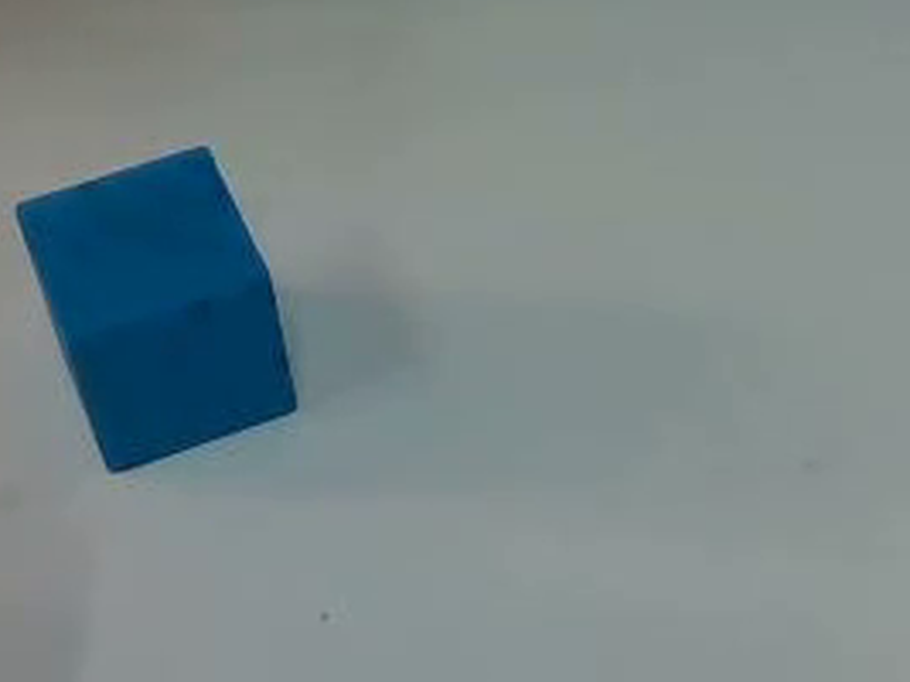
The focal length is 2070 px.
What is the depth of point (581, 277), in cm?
54.0
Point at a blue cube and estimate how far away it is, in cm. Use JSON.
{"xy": [158, 308], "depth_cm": 47.1}
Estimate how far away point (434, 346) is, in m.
0.526
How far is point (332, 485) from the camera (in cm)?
49.9
